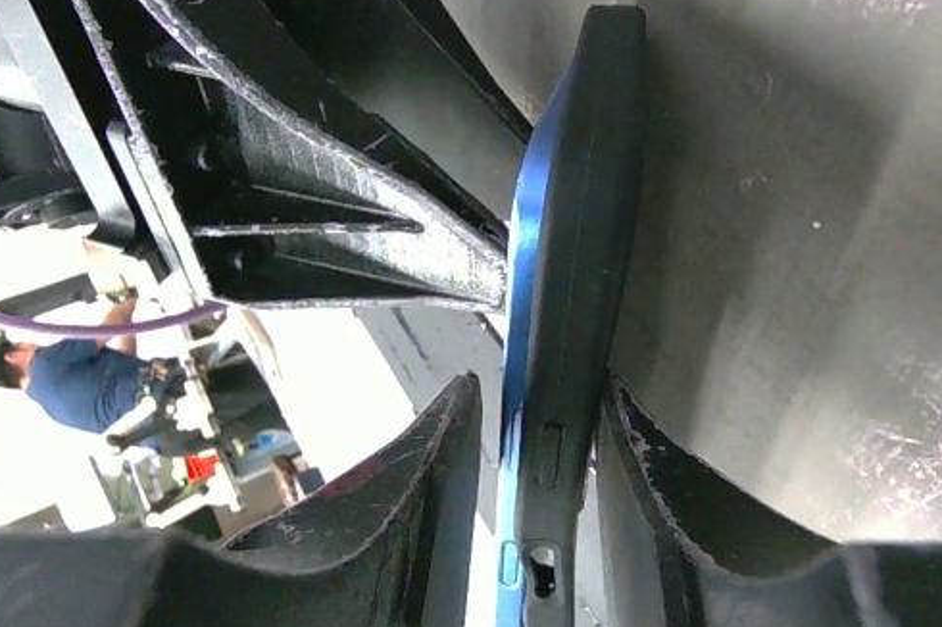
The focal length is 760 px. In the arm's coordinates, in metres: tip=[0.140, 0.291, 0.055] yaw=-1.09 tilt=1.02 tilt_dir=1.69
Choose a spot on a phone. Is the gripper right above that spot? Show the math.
Phone: at (529, 302)
Where the gripper would land: (708, 317)
Offset right in the image ≈ 0.006 m (as if seen from straight overhead; perspective puts the point's pixel left of the landing spot)
Offset up in the image ≈ 0.026 m
Image right, in the arm's axes = (cos(yaw), sin(yaw)) = (cos(-1.09), sin(-1.09)) = (0.462, -0.887)
Image up, in the arm's axes = (-sin(yaw), cos(yaw)) = (0.887, 0.462)
Move = offset right × image right + offset up × image up = 0.006 × (0.462, -0.887) + 0.026 × (0.887, 0.462) = (0.026, 0.007) m
Goal = tip + move = (0.140, 0.291) + (0.026, 0.007) = (0.166, 0.298) m
Length of the move = √(0.026² + 0.007²) = 0.027 m
Lined up (within 0.02 m)? 0.027 ≥ 0.02, so no
